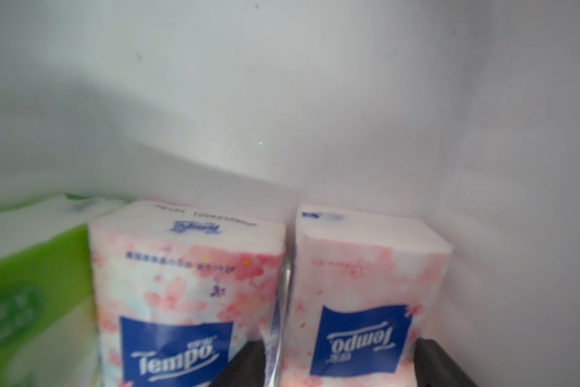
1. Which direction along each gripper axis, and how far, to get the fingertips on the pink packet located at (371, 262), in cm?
Right 1.1 cm, up 3.7 cm, forward 0.7 cm.
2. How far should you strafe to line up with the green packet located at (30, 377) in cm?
Left 8.5 cm.
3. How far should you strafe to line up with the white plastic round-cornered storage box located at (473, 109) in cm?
Right 5.3 cm.
